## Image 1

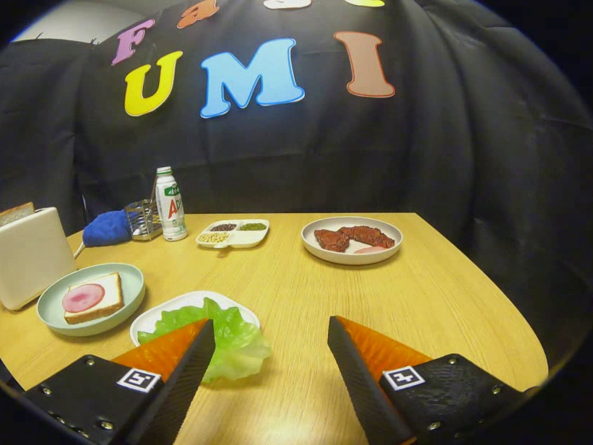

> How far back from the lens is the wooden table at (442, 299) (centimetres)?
25.5
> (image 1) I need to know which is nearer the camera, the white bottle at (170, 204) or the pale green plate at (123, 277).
pale green plate
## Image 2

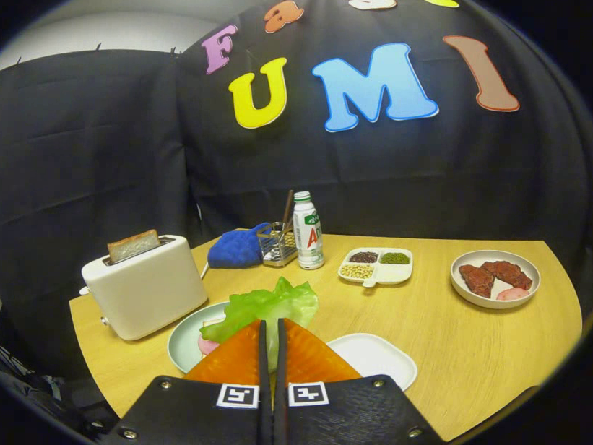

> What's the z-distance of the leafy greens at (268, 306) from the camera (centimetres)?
15.9
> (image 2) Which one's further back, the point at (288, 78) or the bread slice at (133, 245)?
point at (288, 78)
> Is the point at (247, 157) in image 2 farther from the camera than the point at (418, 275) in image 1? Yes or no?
Yes.
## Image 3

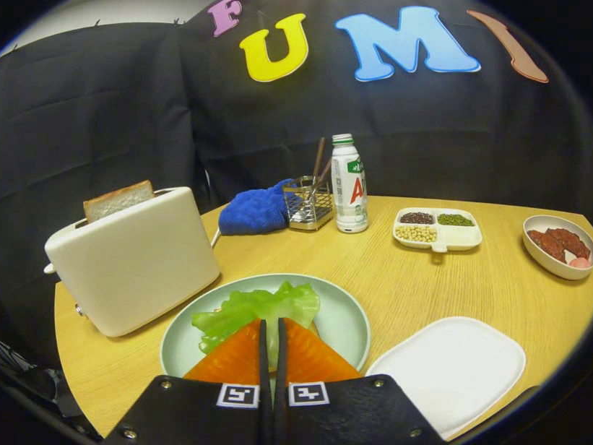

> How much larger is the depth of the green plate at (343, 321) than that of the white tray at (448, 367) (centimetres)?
7.7
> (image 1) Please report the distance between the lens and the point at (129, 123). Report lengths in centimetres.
70.5
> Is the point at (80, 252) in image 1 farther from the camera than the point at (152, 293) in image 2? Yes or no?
Yes.
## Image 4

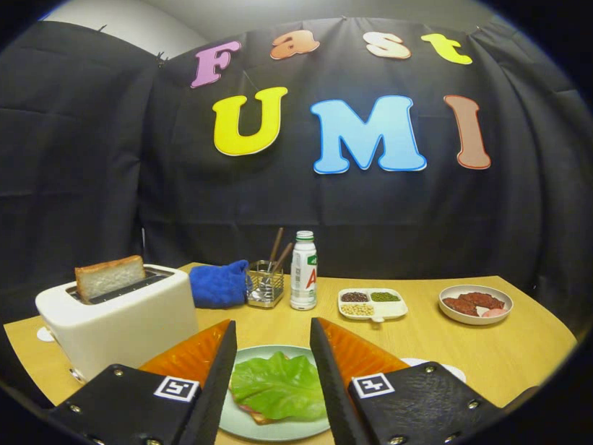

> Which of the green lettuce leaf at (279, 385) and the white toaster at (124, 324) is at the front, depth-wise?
white toaster
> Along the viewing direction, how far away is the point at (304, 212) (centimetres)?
76.6
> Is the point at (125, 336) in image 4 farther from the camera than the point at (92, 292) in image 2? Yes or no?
No.
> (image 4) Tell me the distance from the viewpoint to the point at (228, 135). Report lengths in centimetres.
82.1
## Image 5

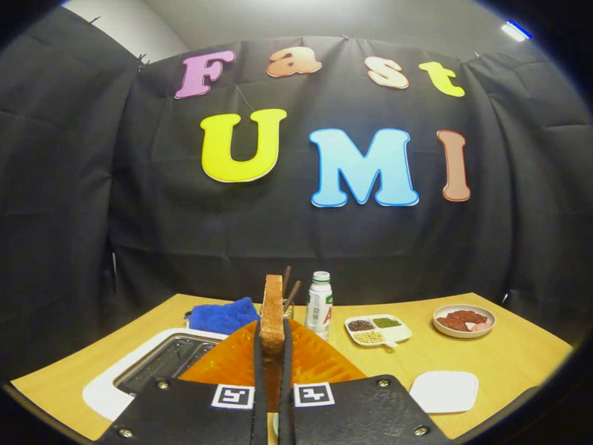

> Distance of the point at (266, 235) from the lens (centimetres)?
75.5
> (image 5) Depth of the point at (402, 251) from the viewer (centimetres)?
74.2
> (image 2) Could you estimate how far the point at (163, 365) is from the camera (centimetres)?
24.9
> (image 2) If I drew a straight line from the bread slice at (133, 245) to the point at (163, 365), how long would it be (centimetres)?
26.0
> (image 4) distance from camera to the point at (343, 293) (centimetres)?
57.6
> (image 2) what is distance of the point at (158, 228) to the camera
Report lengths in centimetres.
107.3
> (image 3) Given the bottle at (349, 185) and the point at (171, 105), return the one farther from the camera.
point at (171, 105)
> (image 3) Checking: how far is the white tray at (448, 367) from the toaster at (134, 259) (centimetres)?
35.2
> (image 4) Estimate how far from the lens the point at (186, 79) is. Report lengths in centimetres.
89.1
